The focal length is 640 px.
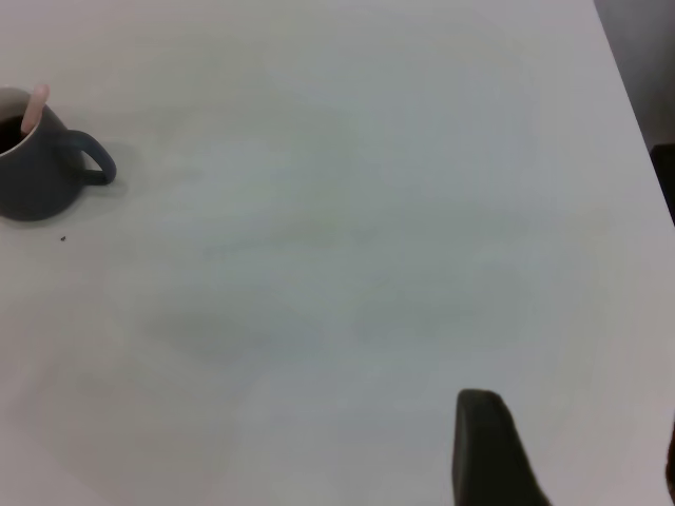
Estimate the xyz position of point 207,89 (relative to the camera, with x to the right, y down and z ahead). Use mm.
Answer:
(-121, -166, 629)

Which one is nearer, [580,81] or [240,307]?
[240,307]

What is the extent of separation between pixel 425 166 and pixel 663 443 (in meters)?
0.290

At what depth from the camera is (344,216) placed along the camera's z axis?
0.556 m

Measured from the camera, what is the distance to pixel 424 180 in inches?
22.58

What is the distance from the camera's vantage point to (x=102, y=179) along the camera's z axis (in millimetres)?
565

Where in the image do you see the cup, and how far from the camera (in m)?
(36, 174), 0.504 m

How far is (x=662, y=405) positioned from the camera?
1.555 ft

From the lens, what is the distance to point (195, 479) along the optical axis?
44.7 cm

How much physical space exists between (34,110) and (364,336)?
0.307 m

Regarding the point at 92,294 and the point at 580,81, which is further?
the point at 580,81

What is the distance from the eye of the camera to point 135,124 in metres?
0.605

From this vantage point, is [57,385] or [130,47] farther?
[130,47]

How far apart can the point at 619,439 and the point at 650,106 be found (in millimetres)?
864

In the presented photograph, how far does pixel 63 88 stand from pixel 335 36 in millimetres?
273

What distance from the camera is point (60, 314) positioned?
1.669 feet

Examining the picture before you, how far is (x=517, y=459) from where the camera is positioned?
9.3 cm

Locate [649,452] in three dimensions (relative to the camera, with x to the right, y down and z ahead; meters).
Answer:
(0.224, 0.137, 0.457)
